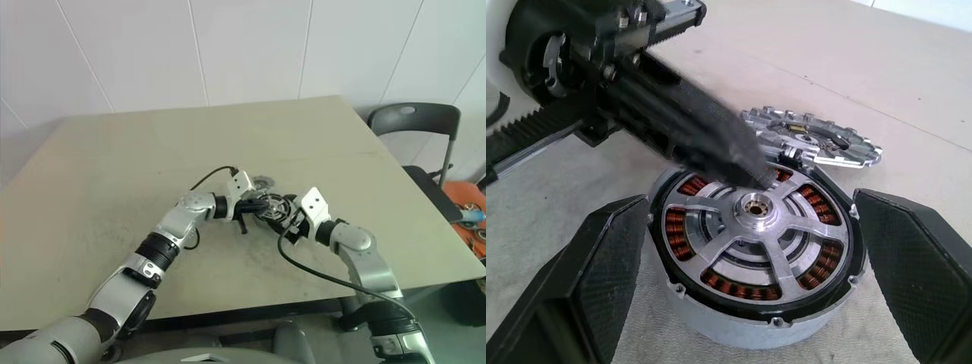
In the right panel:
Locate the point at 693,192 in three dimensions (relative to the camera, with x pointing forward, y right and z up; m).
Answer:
(0.144, -0.015, -0.004)

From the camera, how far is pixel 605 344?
0.066 metres

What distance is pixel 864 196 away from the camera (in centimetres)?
9.4

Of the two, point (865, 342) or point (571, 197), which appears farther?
point (571, 197)

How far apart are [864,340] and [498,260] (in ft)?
0.537

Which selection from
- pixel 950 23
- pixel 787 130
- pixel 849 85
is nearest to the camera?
pixel 787 130

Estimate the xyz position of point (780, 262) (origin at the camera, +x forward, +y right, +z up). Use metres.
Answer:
(0.118, 0.022, -0.031)

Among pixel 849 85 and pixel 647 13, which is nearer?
pixel 647 13

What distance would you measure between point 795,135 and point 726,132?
0.109 m

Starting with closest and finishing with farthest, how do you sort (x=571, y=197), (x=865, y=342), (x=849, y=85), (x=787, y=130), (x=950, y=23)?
(x=865, y=342)
(x=571, y=197)
(x=787, y=130)
(x=849, y=85)
(x=950, y=23)

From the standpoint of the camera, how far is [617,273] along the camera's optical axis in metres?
0.074

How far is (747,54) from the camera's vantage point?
1.075 ft

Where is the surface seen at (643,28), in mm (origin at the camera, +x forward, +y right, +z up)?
(113, -30, 58)

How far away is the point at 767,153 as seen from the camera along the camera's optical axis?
0.540 ft

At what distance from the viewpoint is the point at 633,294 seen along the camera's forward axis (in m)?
0.088

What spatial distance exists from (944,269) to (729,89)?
23.6 cm

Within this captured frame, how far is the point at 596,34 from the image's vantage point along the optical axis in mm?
91

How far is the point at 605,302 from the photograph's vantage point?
6.7cm

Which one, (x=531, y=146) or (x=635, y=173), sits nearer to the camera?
(x=531, y=146)

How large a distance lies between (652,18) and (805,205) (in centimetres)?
10.3

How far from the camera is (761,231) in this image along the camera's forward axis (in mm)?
125

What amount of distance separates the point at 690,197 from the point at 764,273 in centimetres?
4.8

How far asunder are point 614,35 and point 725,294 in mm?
95
